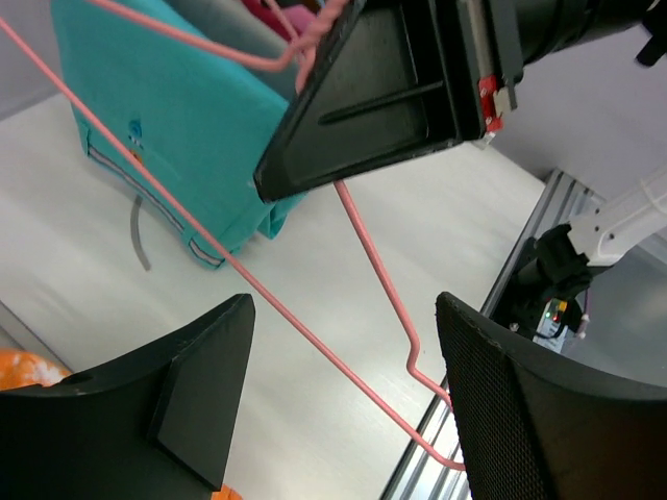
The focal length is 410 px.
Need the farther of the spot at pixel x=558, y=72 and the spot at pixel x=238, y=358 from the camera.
the spot at pixel x=558, y=72
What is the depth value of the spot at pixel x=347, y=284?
approx. 58.3cm
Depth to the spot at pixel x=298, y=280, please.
approx. 56.6cm
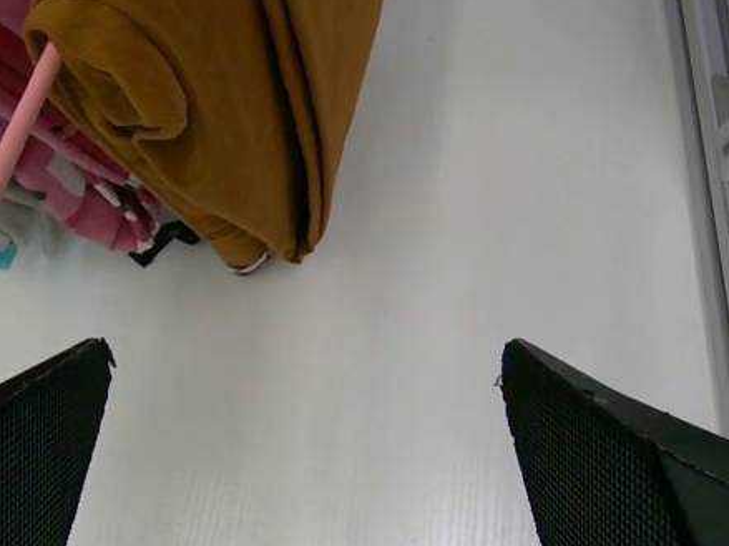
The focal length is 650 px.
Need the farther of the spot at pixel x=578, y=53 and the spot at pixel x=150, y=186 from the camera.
the spot at pixel x=578, y=53
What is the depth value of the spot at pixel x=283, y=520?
approx. 38.7cm
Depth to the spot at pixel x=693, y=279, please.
approx. 44.1cm
